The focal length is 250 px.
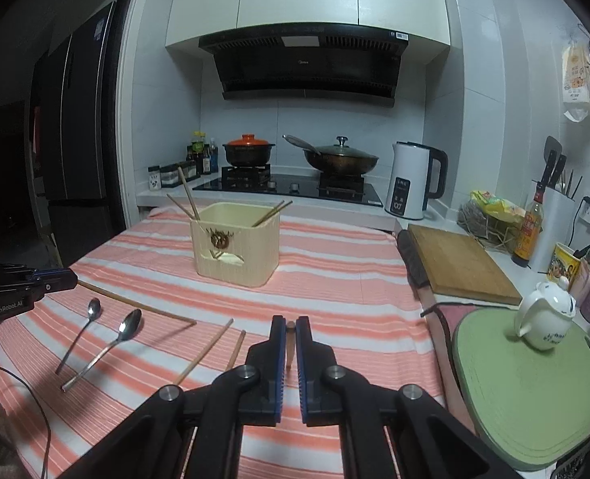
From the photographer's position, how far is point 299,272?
1.727 ft

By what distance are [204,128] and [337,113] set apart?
2.557 feet

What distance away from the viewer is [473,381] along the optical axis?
0.189 m

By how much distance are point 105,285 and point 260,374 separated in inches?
21.26

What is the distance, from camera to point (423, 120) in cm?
108.8

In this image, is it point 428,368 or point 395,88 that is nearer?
point 428,368

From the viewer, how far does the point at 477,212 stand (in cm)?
64.4

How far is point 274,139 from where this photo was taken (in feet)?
4.254

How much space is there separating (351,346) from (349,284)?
0.168 m

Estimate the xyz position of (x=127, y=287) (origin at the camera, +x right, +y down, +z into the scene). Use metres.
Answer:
(-0.355, 0.095, 0.431)

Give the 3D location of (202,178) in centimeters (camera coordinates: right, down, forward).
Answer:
(-48.1, -32.8, 121.3)

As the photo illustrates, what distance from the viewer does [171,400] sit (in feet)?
0.185

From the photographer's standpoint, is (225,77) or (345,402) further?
(225,77)

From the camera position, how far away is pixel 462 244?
0.539 metres

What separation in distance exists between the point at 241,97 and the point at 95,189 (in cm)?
91.6

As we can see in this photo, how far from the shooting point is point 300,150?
1.300 m

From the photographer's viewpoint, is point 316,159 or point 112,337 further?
point 316,159

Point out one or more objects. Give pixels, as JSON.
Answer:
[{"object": "lifted chopstick", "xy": [135, 305]}]
